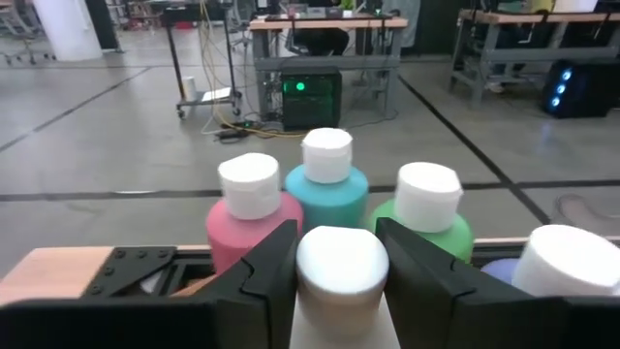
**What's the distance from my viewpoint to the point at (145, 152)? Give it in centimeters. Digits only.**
245.2

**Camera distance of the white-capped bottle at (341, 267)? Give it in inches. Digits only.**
3.3

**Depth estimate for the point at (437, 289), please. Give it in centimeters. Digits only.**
6.4

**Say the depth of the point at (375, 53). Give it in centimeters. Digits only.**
275.4

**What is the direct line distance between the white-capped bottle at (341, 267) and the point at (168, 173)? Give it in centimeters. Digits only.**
233.6

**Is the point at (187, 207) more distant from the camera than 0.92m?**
yes

